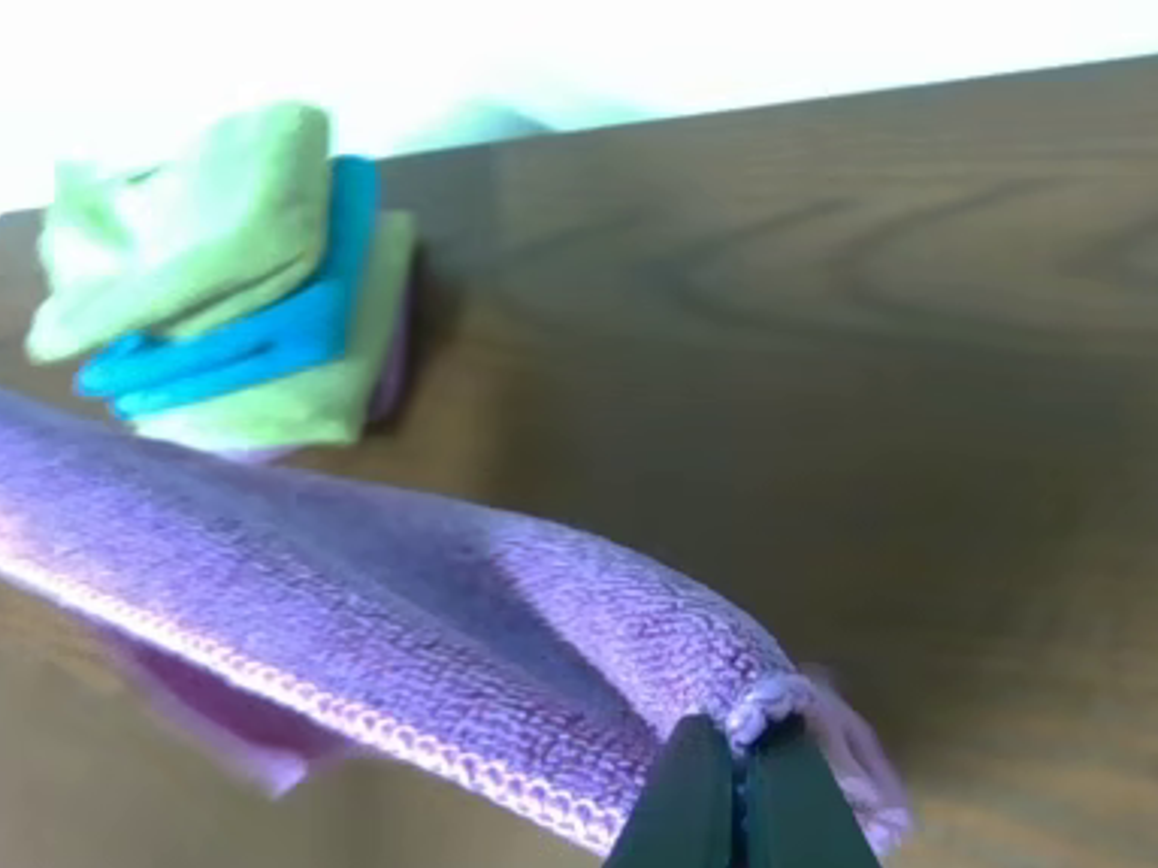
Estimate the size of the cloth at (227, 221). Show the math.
Physical size ≈ 15.4 cm
Edge pixels: (47, 273), (329, 192)
Apparent size = sqrt((329 - 47)^2 + (273 - 192)^2) = 293 px
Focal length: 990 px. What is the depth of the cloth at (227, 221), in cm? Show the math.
Distance from the camera = focal length * physical size / apparent size = 990 * 15.4 / 293 = 52.0 cm
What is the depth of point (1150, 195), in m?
0.392
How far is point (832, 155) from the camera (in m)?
0.473
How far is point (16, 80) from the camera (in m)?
0.733
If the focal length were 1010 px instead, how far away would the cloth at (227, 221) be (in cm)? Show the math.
Distance from the camera = focal length * physical size / apparent size = 1010 * 15.4 / 293 = 53.1 cm
